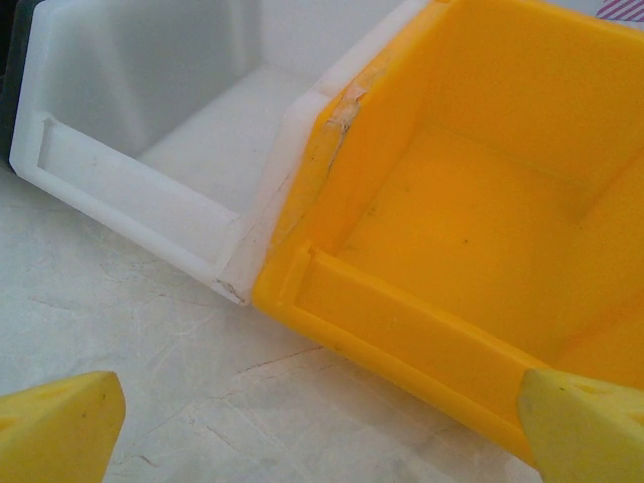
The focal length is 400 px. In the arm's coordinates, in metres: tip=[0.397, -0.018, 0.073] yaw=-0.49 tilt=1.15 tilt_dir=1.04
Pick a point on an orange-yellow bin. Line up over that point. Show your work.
Orange-yellow bin: at (403, 317)
Spot straight below the gripper: (305, 447)
Error right in the image ≈ 0.027 m
Error up in the image ≈ 0.027 m
Image right, in the arm's axes = (cos(yaw), sin(yaw)) = (cos(-0.49), sin(-0.49)) = (0.882, -0.471)
Image up, in the arm's axes = (-sin(yaw), cos(yaw)) = (0.471, 0.882)
Move = error right · image right + error up · image up = 0.027 · (0.882, -0.471) + 0.027 · (0.471, 0.882) = (0.037, 0.011) m
New position = tip + move = (0.397, -0.018) + (0.037, 0.011) = (0.434, -0.007) m
Length of the move = √(0.037² + 0.011²) = 0.039 m
Lined up before moving (within 0.02 m)? 0.039 ≥ 0.02, so no
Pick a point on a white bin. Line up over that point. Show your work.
White bin: at (131, 191)
Spot straight below the gripper: (305, 447)
Error right in the image ≈ -0.068 m
Error up in the image ≈ 0.077 m
Image right, in the arm's axes = (cos(yaw), sin(yaw)) = (cos(-0.49), sin(-0.49)) = (0.882, -0.471)
Image up, in the arm's axes = (-sin(yaw), cos(yaw)) = (0.471, 0.882)
Move = error right · image right + error up · image up = -0.068 · (0.882, -0.471) + 0.077 · (0.471, 0.882) = (-0.024, 0.100) m
New position = tip + move = (0.397, -0.018) + (-0.024, 0.100) = (0.373, 0.082) m
Length of the move = √((-0.024)² + 0.100²) = 0.103 m
Lined up before moving (within 0.02 m)? 0.103 ≥ 0.02, so no
